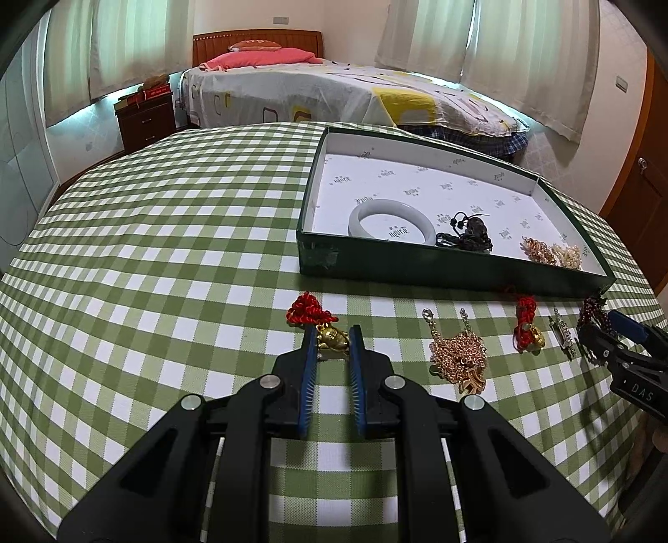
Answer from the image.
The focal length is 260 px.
[INFO] front-most of the green tray at (418, 267), the bed at (334, 92): the green tray
[INFO] the gold charm at (330, 338) range from camera: 125 millimetres
[INFO] larger camera distance the table at (166, 251) or the dark nightstand at (145, 117): the dark nightstand
